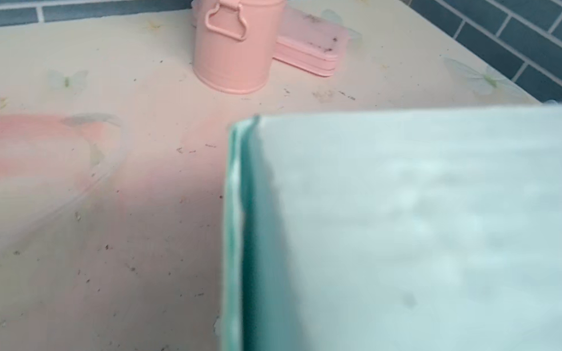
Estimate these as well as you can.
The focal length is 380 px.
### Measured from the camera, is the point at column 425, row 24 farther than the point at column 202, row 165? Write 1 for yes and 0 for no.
1

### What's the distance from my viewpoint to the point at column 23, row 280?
Roughly 247 millimeters.

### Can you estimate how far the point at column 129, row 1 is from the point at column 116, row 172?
Roughly 298 millimeters.

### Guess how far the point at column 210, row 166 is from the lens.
Roughly 355 millimeters.

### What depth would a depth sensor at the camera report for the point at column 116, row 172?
Roughly 324 millimeters.

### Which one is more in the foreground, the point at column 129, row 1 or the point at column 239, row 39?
The point at column 239, row 39.

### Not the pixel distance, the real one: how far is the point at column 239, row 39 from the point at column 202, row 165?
Roughly 128 millimeters.

